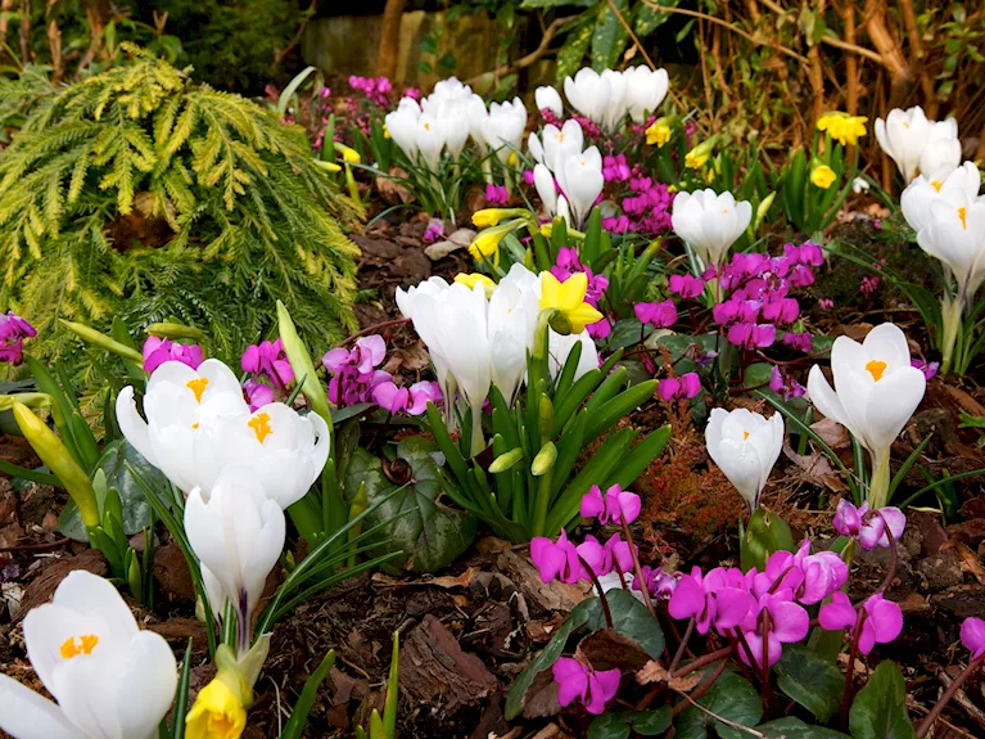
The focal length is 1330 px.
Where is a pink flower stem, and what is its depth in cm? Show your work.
Pixel: (852, 668)
Edges: (843, 730), (861, 605)
Size in pixels = √((861 − 843)² + (730 − 605)²) = 126 px
Real size ≈ 3.8 cm
Distance = focal length × real size / size in pixels = 1330 × 3.8 / 126 = 40.1 cm
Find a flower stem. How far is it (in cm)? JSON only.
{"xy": [953, 690], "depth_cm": 39.5}
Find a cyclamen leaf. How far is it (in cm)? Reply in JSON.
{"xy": [886, 717], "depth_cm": 40.5}
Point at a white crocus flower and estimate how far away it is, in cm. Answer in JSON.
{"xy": [87, 681], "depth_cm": 33.7}
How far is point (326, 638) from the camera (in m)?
0.501
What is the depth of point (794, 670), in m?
0.422
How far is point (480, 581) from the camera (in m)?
0.539
